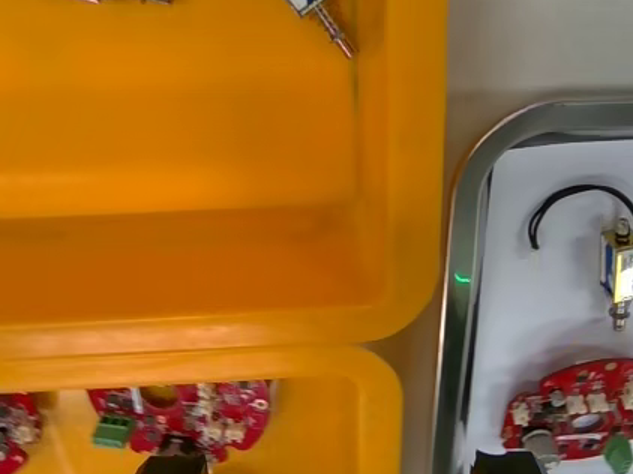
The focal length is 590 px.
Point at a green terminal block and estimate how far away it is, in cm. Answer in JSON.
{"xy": [108, 429], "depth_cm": 28.3}
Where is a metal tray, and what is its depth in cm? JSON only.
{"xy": [468, 210], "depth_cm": 22.7}
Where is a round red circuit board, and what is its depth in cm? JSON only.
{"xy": [216, 420], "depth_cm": 28.4}
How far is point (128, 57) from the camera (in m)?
0.22
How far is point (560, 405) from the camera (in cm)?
29.4
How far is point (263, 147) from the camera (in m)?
0.24
